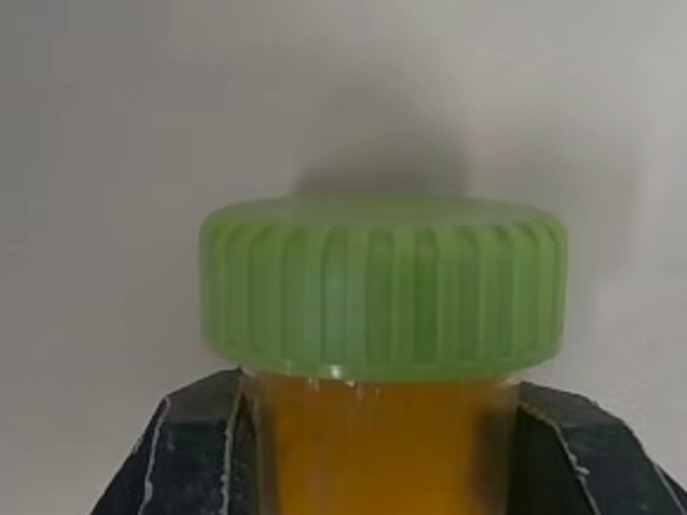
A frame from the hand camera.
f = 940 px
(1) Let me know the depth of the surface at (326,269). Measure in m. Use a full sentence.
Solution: The depth of the surface at (326,269) is 0.076 m.
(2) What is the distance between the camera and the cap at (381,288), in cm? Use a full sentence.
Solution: The camera is separated from the cap at (381,288) by 7.6 cm.
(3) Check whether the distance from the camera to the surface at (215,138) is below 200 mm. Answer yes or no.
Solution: Yes
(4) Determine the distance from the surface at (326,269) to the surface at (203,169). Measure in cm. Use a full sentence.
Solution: The surface at (203,169) lies at a distance from the surface at (326,269) of about 4.4 cm.
